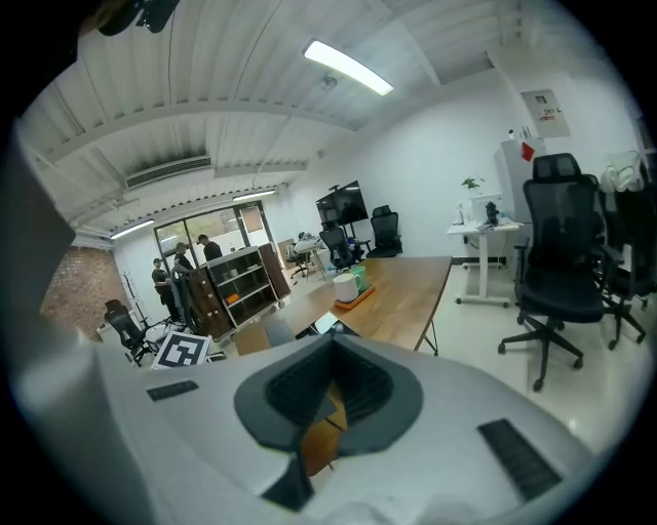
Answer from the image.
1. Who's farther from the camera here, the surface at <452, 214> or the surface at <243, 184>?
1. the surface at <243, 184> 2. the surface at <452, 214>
1. the surface at <243, 184>
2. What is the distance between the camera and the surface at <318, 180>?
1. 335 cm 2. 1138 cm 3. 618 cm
1. 335 cm
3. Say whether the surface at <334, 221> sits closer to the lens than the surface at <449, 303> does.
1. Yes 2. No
2. No
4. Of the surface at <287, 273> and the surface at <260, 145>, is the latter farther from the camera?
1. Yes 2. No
2. No
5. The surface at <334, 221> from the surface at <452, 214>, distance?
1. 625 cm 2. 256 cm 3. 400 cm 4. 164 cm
4. 164 cm
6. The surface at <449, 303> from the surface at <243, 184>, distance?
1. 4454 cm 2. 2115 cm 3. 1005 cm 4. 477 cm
4. 477 cm
